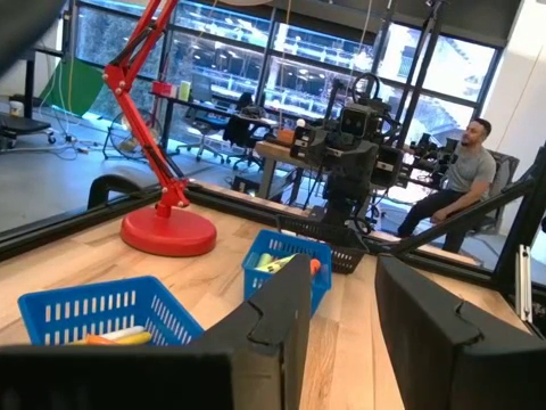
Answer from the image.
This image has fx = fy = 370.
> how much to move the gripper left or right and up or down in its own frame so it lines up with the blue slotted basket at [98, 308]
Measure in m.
left by 0.207 meters, down by 0.145 meters
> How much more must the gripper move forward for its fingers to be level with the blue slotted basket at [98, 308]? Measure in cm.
roughly 18.7 centimeters
